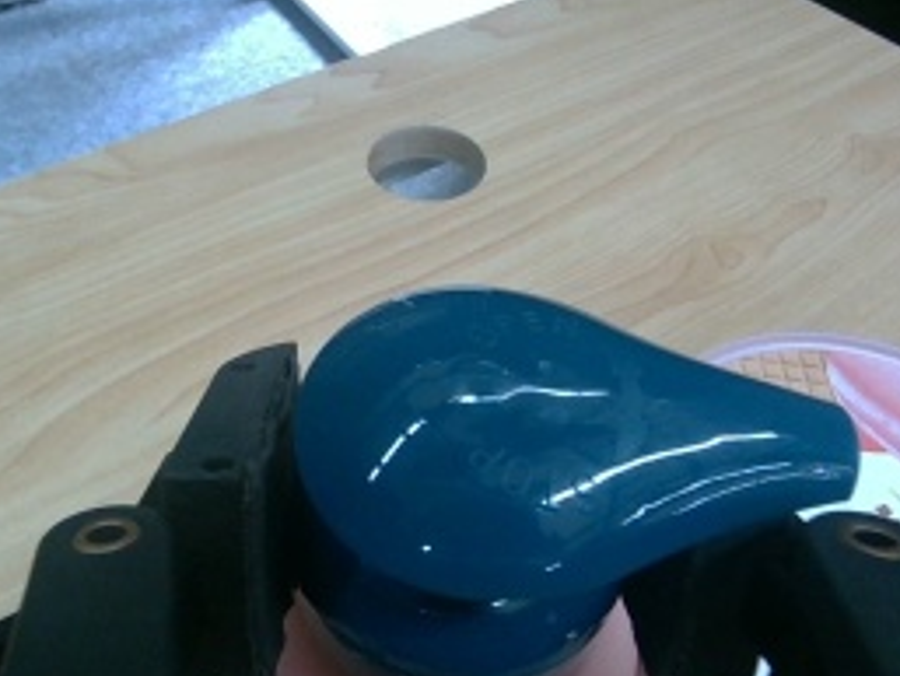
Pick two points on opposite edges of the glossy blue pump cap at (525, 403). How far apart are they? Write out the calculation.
True size ~ 3.4 cm
Edges: (467, 289), (617, 582)
Apparent size = sqrt((617 - 467)**2 + (582 - 289)**2) = 329 px
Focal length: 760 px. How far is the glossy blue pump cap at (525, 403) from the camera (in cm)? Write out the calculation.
Depth = focal length * true size / apparent size = 760 * 3.4 / 329 = 7.9 cm
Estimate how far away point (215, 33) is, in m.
1.53
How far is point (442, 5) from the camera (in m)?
1.54
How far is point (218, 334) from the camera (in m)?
0.27
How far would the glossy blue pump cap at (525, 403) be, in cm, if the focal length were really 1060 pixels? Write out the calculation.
Depth = focal length * true size / apparent size = 1060 * 3.4 / 329 = 11.0 cm
